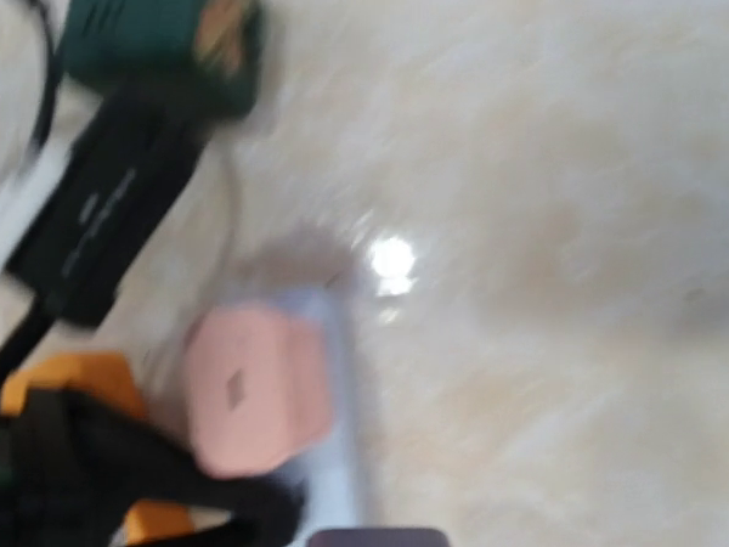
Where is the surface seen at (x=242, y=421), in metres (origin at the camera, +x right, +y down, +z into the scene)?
(-0.031, 0.038, 0.156)

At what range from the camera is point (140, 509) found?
8.01 inches

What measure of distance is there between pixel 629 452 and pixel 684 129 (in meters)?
0.116

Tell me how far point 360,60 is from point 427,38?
0.089ft

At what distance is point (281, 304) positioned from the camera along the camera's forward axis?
0.743 feet

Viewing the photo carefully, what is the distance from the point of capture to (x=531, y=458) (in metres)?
0.205

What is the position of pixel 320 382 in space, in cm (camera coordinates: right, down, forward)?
(-1.4, 3.4, 19.3)

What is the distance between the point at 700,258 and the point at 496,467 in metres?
0.102

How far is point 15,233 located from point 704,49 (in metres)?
0.230

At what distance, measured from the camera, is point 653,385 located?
198 millimetres

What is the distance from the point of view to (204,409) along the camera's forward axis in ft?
0.521

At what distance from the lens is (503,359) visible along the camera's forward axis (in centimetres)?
21.1

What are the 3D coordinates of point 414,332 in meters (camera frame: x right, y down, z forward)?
(0.018, 0.021, 0.218)

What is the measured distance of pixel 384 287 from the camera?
0.222 m

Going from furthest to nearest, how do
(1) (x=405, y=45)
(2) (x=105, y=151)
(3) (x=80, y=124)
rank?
(3) (x=80, y=124) > (1) (x=405, y=45) > (2) (x=105, y=151)

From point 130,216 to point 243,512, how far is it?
9.2 cm

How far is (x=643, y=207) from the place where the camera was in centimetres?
20.6

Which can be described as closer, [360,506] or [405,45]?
[360,506]

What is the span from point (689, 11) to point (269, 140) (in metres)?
0.170

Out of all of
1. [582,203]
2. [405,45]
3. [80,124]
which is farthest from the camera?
[80,124]

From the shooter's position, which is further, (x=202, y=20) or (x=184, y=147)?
(x=202, y=20)

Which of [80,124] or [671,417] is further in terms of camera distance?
[80,124]

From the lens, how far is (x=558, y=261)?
210 mm
